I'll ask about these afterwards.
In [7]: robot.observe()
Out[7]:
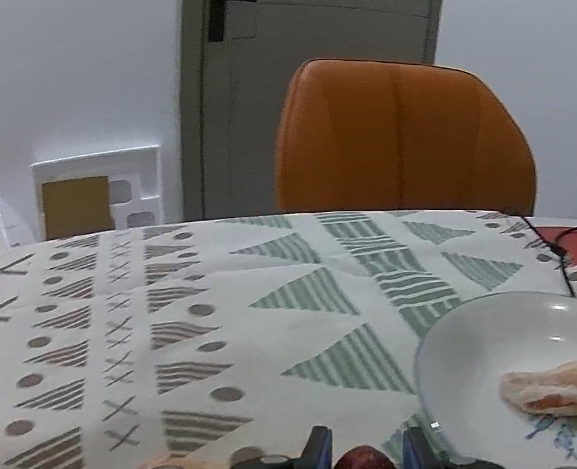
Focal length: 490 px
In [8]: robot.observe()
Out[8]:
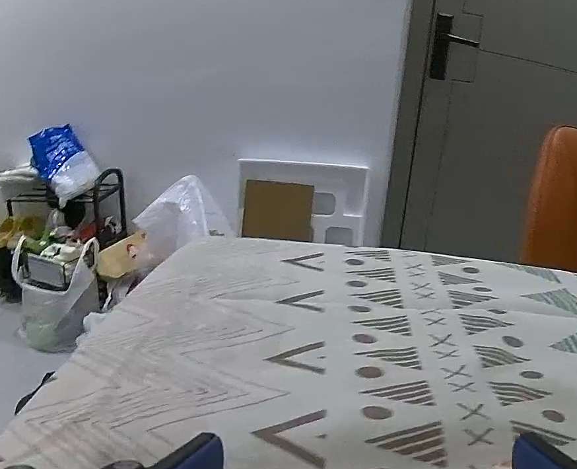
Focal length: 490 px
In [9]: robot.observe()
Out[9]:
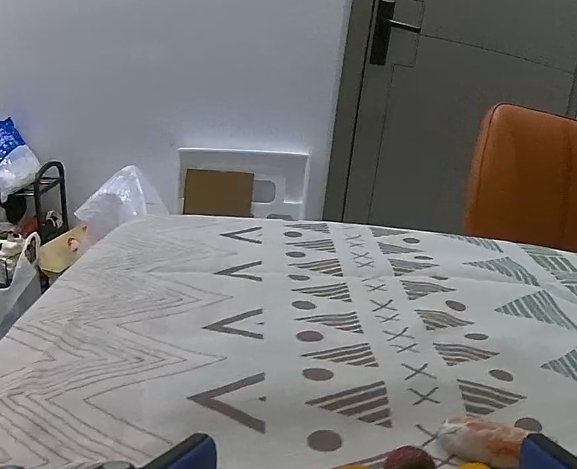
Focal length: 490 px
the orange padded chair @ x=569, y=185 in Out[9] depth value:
30.9 inches
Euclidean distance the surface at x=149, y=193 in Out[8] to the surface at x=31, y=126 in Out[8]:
24.5 inches
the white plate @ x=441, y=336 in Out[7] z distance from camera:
10.6 inches
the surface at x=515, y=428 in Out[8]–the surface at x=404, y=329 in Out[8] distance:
5.4 inches
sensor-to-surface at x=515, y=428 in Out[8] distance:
10.4 inches
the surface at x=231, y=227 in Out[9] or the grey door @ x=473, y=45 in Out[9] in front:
the surface at x=231, y=227 in Out[9]
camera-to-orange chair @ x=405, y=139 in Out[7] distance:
31.9 inches
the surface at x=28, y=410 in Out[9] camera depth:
9.5 inches
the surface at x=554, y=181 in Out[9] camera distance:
30.3 inches
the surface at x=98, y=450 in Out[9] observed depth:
8.7 inches
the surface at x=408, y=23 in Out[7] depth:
63.9 inches
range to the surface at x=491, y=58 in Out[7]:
53.3 inches
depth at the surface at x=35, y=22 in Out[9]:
61.0 inches
